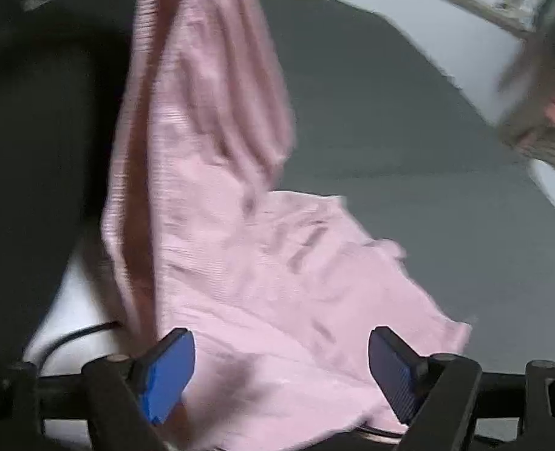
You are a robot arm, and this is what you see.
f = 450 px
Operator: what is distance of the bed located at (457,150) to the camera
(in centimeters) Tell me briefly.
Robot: The bed located at (457,150) sits 71.8cm from the camera.
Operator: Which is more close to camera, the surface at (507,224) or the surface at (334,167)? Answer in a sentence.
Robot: The nearer to the camera, of the surface at (507,224) and the surface at (334,167), is the surface at (334,167).
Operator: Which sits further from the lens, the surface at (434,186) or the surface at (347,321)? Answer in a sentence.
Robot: Of the surface at (347,321) and the surface at (434,186), the one with the larger depth is the surface at (434,186).
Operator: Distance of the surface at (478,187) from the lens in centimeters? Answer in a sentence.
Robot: In camera coordinates, the surface at (478,187) has a depth of 66.9cm.
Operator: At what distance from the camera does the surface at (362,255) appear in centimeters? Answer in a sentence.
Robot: The z-distance from the camera to the surface at (362,255) is 44.4cm.
